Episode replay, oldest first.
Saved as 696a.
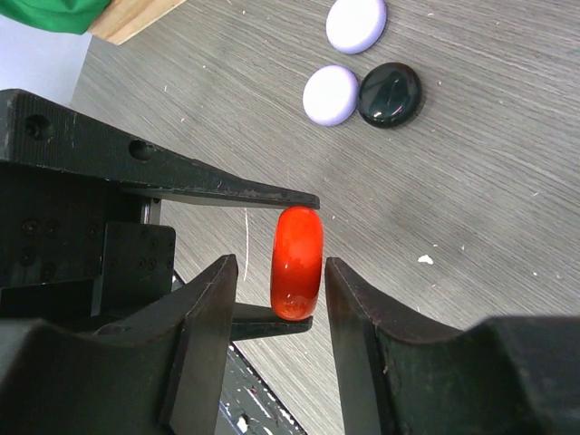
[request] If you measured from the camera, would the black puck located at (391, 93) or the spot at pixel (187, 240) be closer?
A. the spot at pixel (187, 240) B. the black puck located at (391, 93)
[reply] B
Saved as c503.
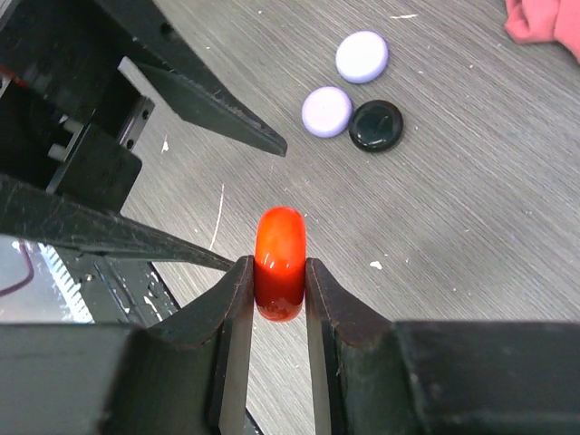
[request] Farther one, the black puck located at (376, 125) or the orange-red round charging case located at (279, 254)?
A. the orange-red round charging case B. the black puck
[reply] B
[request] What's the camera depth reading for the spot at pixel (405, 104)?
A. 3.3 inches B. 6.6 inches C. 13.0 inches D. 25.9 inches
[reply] C
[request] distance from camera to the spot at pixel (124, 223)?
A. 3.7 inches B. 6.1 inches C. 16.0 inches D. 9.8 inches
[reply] B
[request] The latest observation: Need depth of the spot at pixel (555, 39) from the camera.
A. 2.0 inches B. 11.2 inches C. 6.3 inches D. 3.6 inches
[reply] B
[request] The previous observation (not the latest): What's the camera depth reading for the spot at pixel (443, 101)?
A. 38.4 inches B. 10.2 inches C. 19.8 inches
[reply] B
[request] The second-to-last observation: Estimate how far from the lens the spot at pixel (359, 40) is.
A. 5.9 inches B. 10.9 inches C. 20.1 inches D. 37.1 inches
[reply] B
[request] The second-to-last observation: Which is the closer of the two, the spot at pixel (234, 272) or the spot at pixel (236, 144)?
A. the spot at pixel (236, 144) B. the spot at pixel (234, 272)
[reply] B
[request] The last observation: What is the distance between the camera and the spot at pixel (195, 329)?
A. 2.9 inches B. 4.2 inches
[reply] A
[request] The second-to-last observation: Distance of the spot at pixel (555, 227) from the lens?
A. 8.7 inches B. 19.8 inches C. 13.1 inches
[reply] A
